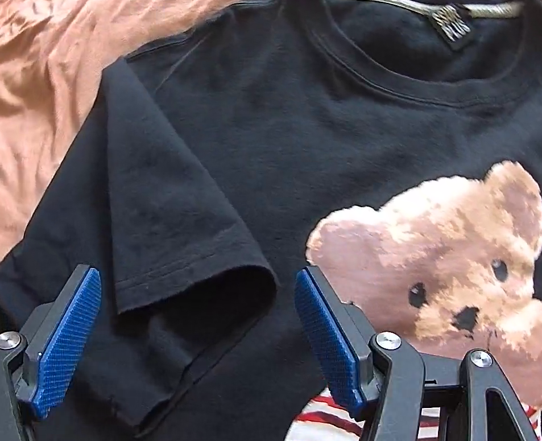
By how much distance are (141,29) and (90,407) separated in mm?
304

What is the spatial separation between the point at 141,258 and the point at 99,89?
0.161m

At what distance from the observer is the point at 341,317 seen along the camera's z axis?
0.096m

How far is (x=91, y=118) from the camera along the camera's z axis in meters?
0.240

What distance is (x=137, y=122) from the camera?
22.1 centimetres

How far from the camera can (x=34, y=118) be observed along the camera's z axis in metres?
0.293

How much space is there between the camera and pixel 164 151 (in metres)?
0.206

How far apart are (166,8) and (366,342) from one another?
0.320 metres

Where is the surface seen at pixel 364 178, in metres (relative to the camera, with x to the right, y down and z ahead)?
(0.051, -0.021, 0.193)

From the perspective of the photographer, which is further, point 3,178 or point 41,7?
point 41,7

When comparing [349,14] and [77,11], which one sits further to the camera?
[77,11]

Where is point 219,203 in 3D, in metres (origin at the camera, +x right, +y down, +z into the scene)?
(-0.026, -0.008, 0.187)

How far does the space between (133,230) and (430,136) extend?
0.176m

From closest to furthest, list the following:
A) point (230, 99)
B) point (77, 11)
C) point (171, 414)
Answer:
point (171, 414)
point (230, 99)
point (77, 11)

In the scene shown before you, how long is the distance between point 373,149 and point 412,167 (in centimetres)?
2.4

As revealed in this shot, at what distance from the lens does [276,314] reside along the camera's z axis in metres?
0.173

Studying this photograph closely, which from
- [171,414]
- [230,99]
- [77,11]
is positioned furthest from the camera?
[77,11]

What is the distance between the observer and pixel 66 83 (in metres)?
0.286

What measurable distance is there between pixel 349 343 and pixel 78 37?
0.370 metres

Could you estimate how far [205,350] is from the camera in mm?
170

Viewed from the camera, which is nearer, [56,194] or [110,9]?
[56,194]

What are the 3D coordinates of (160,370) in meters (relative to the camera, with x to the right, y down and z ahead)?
(-0.051, 0.075, 0.165)

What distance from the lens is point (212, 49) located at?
246mm
